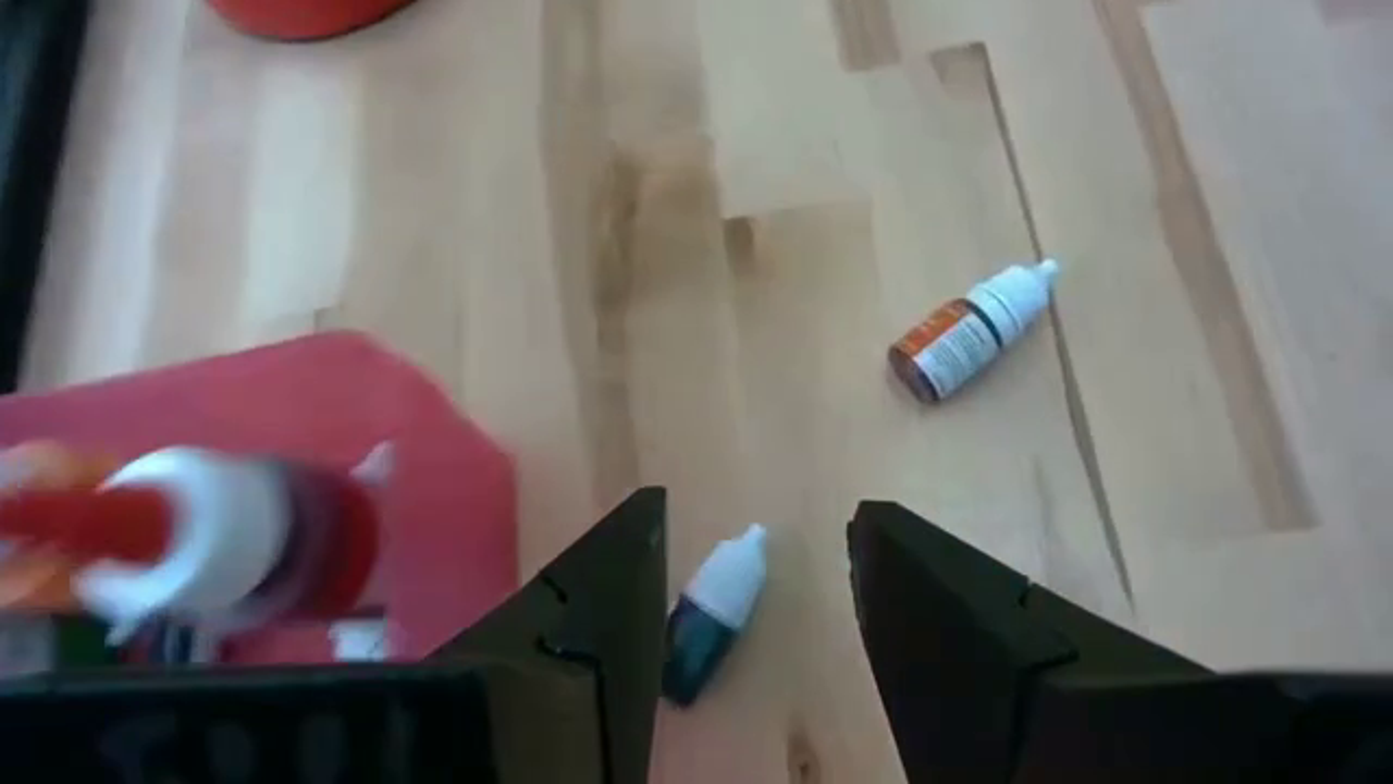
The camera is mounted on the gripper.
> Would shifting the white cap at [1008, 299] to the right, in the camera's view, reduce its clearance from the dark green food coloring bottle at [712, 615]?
No
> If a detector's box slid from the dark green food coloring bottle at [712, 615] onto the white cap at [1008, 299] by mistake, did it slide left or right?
Right
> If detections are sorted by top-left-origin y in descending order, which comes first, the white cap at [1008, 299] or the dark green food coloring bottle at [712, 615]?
The dark green food coloring bottle
